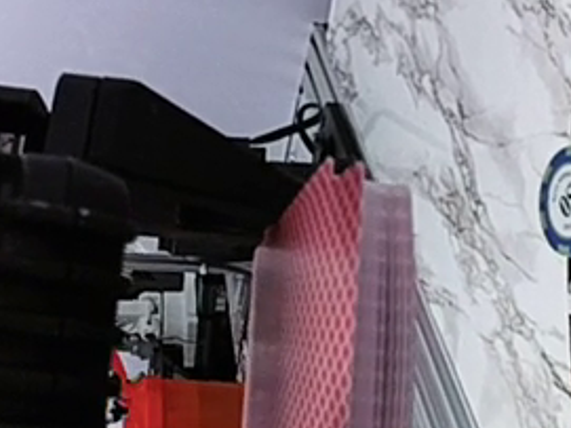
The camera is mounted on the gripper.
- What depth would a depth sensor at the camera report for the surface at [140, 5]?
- 65.9 centimetres.
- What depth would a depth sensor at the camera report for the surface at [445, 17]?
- 39.8 centimetres.
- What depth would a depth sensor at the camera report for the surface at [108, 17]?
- 66.4 centimetres.
